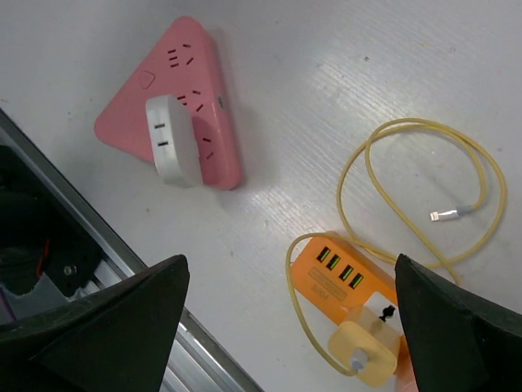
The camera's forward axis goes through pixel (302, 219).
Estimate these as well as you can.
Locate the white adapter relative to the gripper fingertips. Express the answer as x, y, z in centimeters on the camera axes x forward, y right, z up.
[10.1, -8.4, 7.4]
